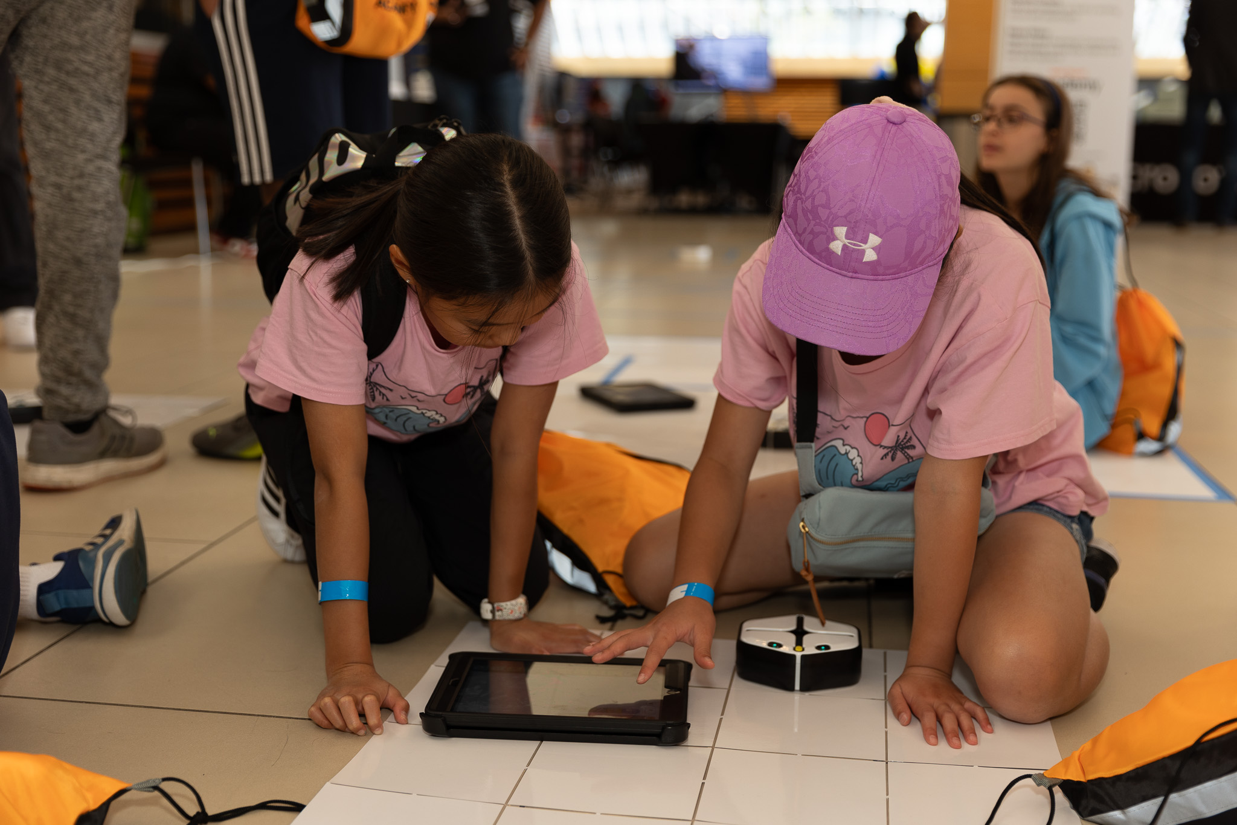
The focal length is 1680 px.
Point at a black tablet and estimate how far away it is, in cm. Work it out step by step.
Pixel: (559, 699)
Endpoints: (430, 697), (685, 704)
Size in the image = sqrt((685 - 430)^2 + (704 - 697)^2) = 255 px
Physical size ≈ 27.5 cm
Distance from the camera = focal length * physical size / size in the image = 1680 * 27.5 / 255 = 181.2 cm
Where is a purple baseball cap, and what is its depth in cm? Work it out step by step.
Pixel: (864, 231)
Endpoints: (824, 345), (906, 108)
Size in the image = sqrt((906 - 824)^2 + (345 - 108)^2) = 251 px
Physical size ≈ 24.7 cm
Distance from the camera = focal length * physical size / size in the image = 1680 * 24.7 / 251 = 165.3 cm
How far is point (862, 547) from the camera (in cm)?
190.3
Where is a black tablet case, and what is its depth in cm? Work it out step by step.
Pixel: (557, 724)
Endpoints: (426, 706), (685, 714)
Size in the image = sqrt((685 - 426)^2 + (714 - 706)^2) = 259 px
Physical size ≈ 27.5 cm
Distance from the camera = focal length * physical size / size in the image = 1680 * 27.5 / 259 = 178.4 cm
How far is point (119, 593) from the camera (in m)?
2.05
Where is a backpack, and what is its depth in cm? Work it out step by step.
Pixel: (339, 179)
Endpoints: (369, 358), (376, 132)
Size in the image = sqrt((376 - 369)^2 + (358 - 132)^2) = 226 px
Physical size ≈ 25.6 cm
Distance from the camera = focal length * physical size / size in the image = 1680 * 25.6 / 226 = 190.3 cm
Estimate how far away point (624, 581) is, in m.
2.20
